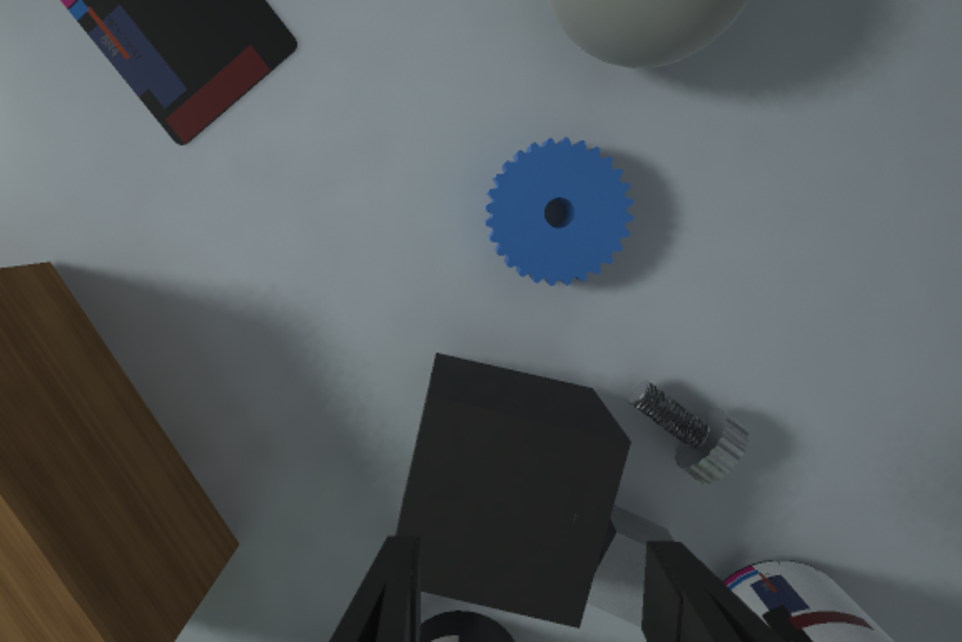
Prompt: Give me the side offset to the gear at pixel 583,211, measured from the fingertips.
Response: Just about 0.029 meters right.

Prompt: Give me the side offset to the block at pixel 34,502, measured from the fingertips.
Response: Just about 0.120 meters left.

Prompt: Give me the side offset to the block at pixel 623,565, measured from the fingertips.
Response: Just about 0.044 meters right.

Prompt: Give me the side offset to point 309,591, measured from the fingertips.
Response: Just about 0.065 meters left.

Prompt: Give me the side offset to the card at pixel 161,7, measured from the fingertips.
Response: Just about 0.109 meters left.

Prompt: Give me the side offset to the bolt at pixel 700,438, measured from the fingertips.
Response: Just about 0.069 meters right.

